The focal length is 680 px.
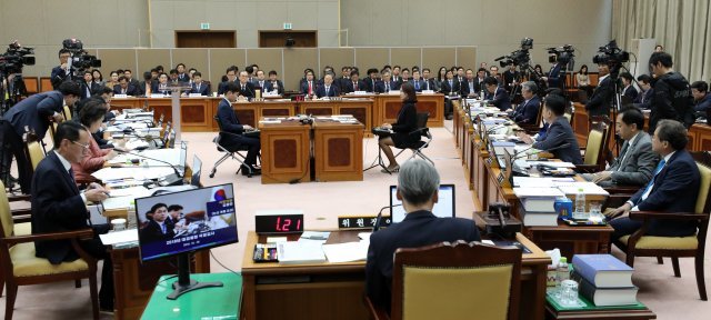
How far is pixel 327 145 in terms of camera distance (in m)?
7.75

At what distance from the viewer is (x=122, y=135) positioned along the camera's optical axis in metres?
6.86

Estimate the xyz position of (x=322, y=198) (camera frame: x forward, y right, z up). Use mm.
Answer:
(6977, -338, -395)

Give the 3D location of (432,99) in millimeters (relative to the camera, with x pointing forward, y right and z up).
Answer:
(12758, 1455, 1141)

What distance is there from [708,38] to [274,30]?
934 centimetres

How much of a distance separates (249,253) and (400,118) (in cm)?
559

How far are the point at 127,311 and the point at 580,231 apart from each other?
2405 mm

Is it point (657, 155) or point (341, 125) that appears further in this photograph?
point (341, 125)

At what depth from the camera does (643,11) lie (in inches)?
617

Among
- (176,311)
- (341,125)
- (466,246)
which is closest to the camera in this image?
(466,246)

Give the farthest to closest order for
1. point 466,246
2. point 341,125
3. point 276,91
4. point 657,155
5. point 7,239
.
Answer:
point 276,91 → point 341,125 → point 657,155 → point 7,239 → point 466,246

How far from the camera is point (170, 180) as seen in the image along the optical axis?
4.32 metres

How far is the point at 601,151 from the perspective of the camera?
549 cm

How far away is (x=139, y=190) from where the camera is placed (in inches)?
162

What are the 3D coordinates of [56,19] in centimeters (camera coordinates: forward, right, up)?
(1609, -712, 334)

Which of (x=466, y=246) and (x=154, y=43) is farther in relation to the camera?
(x=154, y=43)

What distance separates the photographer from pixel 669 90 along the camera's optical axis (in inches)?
279

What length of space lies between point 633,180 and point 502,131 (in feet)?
7.37

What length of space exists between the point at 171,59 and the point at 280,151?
26.7 feet

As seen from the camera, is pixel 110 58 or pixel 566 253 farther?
pixel 110 58

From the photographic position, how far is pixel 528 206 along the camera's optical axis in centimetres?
358

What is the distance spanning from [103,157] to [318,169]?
2878 mm

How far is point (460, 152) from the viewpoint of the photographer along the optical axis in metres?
9.59
